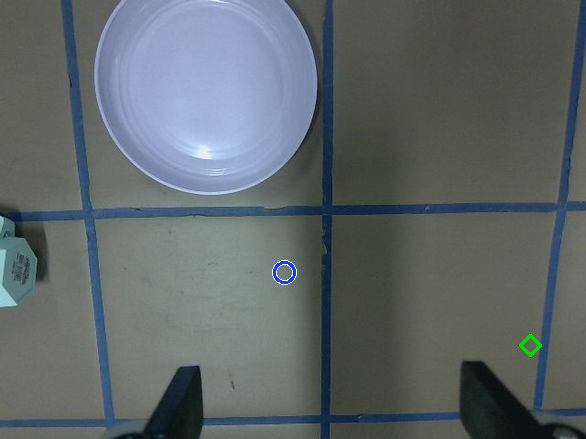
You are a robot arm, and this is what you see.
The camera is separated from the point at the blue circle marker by 447 millimetres.
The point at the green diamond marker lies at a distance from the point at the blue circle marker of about 282 millimetres.
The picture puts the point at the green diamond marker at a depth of 467 millimetres.
